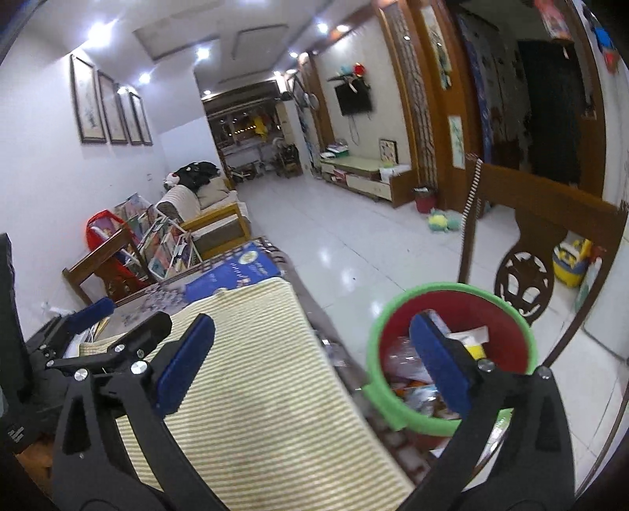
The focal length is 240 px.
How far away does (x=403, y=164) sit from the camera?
252.3cm

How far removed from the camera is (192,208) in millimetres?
2561

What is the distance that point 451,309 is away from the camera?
0.349 meters

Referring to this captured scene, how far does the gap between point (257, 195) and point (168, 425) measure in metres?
4.324

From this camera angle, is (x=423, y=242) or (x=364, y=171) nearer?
(x=423, y=242)

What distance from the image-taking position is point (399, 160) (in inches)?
101.31

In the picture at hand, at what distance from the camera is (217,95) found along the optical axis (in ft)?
13.427

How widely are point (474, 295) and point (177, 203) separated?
2297 millimetres

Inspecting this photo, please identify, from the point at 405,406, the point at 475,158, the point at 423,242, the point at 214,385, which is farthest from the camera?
the point at 423,242

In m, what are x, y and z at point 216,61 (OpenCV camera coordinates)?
(-1.409, -2.700, 2.554)

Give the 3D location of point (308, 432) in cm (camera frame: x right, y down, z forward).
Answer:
(-0.5, 24.0, 24.6)

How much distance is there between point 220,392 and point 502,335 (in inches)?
18.21

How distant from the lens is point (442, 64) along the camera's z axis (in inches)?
54.41

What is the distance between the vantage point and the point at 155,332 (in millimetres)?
123

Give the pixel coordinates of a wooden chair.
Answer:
(523, 271)

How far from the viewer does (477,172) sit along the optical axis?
1.412 ft

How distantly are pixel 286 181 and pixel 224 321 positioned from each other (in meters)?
4.550

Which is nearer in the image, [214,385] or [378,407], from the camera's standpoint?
[378,407]
